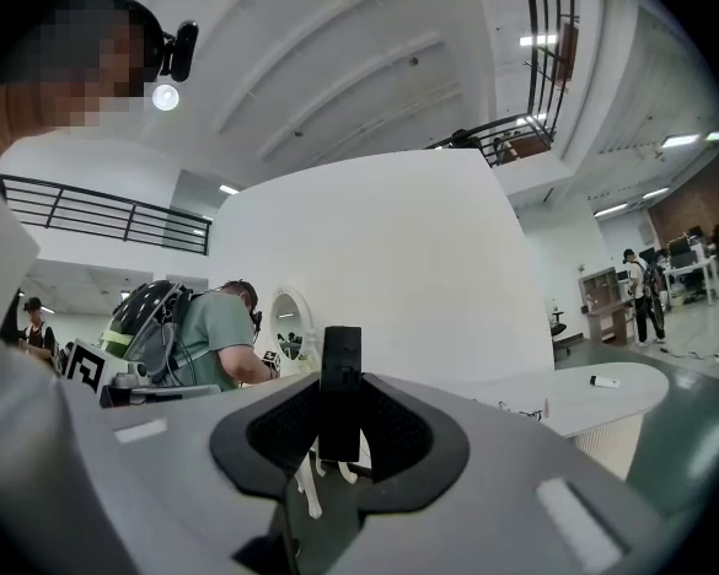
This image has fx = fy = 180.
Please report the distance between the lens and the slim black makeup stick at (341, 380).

Around 9.2 centimeters.

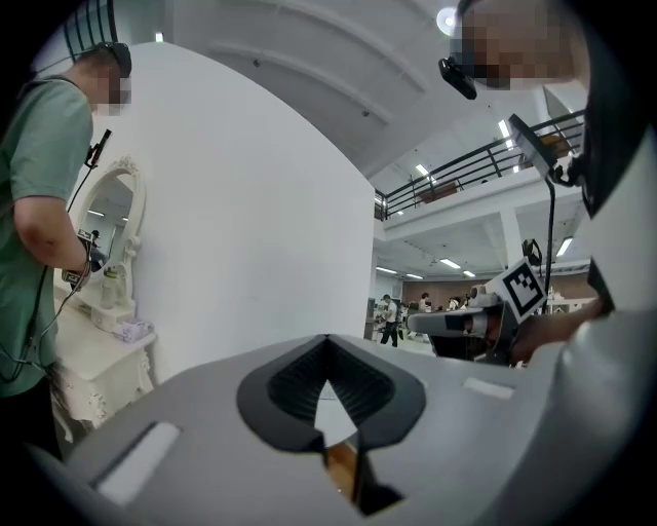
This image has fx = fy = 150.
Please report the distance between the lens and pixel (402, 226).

Around 296.0 centimeters.

